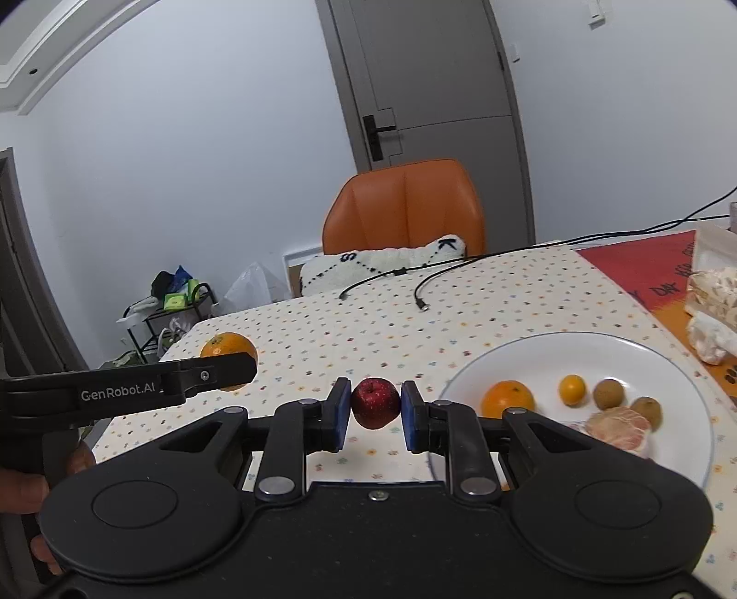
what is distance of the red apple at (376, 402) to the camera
0.122 m.
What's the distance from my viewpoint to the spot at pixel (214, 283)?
1.886 m.
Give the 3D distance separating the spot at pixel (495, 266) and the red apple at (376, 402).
0.468 m.
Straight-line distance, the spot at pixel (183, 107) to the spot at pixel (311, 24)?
0.826 m.
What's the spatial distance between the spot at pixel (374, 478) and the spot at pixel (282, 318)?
0.362 m.
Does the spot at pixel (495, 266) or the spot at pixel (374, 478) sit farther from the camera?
The spot at pixel (495, 266).
